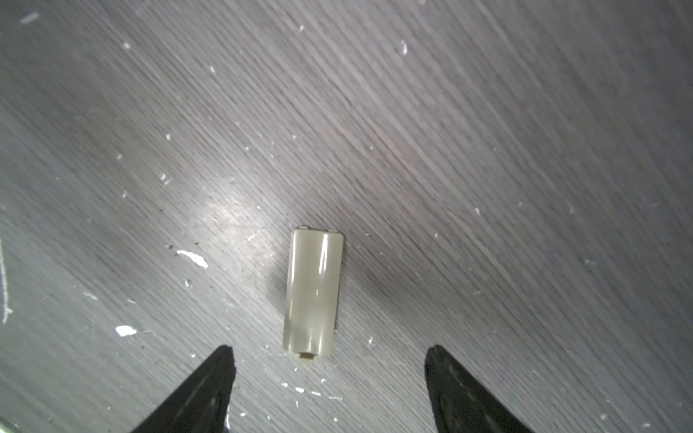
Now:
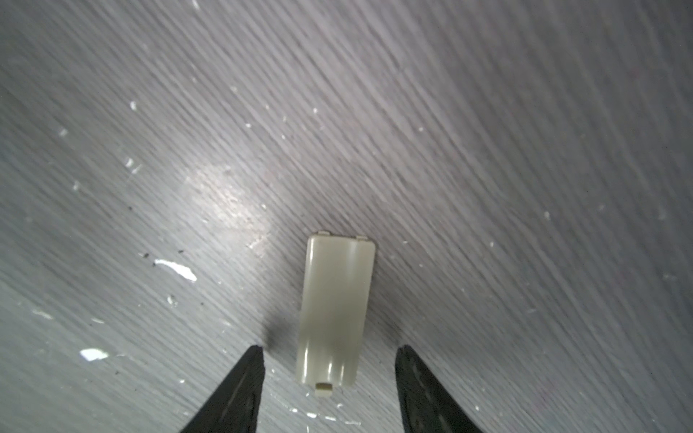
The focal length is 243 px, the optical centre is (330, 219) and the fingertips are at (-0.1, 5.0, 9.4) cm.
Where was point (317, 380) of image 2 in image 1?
[300, 351]
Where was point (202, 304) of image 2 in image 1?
[211, 287]
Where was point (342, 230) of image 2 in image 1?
[318, 225]
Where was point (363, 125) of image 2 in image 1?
[329, 146]
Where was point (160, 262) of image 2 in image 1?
[180, 252]
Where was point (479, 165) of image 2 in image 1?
[418, 172]
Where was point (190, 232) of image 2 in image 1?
[204, 228]
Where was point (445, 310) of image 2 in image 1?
[405, 292]
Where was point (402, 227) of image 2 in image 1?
[364, 222]
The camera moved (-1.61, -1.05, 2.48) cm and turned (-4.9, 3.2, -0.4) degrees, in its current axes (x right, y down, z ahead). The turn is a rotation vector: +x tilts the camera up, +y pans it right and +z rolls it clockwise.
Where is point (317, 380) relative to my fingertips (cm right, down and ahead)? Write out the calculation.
In image 1: (300, 351)
Lens distortion: small
With the camera's turn undone = (300, 351) rotated by (4.9, -3.2, 0.4) degrees = (287, 326)
Shift in y = 326 - 380 = -54 px
Pixels from centre = 326 - 219 = 107 px
Depth = (focal length × move down - pixels from centre × move ahead) / shift = (243 × (-1.05) - 107 × 2.48) / (-54) = (-255.15 - 265.36) / (-54) = -520.51 / (-54) = 9.6 cm
Right of the camera ≈ -0.5 cm
Down from the camera ≈ 6.0 cm
Offset = (right, down, depth) - fingertips = (-0.5, 6.0, 9.6) - (-0.1, 5.0, 9.4) = (-0.4, 1.0, 0.2) cm
Is that point where the fingertips would close? yes
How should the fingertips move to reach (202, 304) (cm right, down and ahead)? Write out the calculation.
In image 1: (211, 287)
Lens distortion: small
With the camera's turn undone = (211, 287) rotated by (4.9, -3.2, 0.4) degrees = (196, 266)
Shift in y = 266 - 304 = -38 px
Pixels from centre = 266 - 219 = 47 px
Depth = (focal length × move down - pixels from centre × move ahead) / shift = (243 × (-1.05) - 47 × 2.48) / (-38) = (-255.15 - 116.56) / (-38) = -371.71 / (-38) = 9.8 cm
Right of the camera ≈ -5.2 cm
Down from the camera ≈ 3.2 cm
Offset = (right, down, depth) - fingertips = (-5.2, 3.2, 9.8) - (-0.1, 5.0, 9.4) = (-5.1, -1.8, 0.4) cm
Is that point where the fingertips would close? no
